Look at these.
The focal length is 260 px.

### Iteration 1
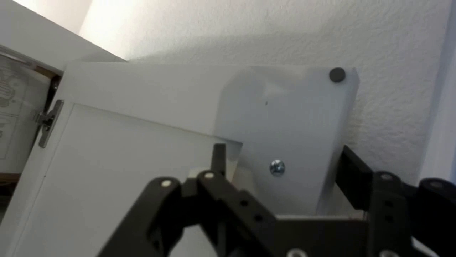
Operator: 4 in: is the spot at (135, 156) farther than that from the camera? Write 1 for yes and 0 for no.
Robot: 1
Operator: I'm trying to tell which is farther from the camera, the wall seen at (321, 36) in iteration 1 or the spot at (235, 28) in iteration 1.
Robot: spot at (235, 28) in iteration 1

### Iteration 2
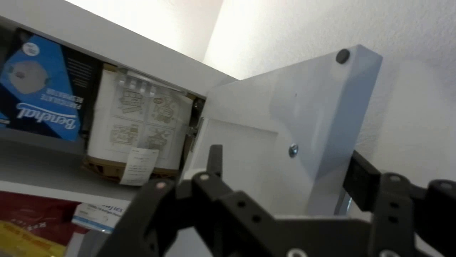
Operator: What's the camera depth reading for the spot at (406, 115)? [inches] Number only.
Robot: 10.3

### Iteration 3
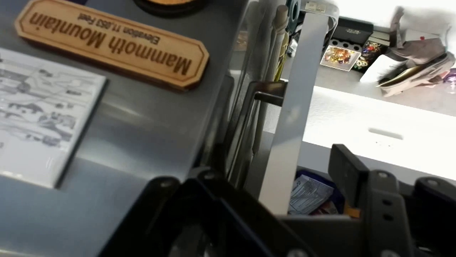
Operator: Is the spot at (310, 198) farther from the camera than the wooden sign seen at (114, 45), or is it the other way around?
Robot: spot at (310, 198)
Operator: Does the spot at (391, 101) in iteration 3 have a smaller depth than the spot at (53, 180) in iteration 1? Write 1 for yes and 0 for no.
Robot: 0
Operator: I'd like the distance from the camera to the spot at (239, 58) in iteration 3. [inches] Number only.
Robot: 6.9
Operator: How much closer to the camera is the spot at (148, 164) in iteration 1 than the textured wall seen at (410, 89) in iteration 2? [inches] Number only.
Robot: 2.0
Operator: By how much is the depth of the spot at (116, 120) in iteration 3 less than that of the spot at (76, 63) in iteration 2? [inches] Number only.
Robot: 12.7
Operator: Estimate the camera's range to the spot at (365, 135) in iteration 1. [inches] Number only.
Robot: 7.3
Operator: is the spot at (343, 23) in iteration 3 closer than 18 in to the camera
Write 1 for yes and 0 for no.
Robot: 0
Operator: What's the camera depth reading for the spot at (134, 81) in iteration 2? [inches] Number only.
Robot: 19.3
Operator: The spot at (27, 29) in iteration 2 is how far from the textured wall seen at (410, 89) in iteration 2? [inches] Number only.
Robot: 21.2
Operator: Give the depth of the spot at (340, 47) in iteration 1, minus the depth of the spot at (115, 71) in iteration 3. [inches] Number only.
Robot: 2.5
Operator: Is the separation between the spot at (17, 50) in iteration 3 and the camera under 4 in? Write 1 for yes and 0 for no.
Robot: 0
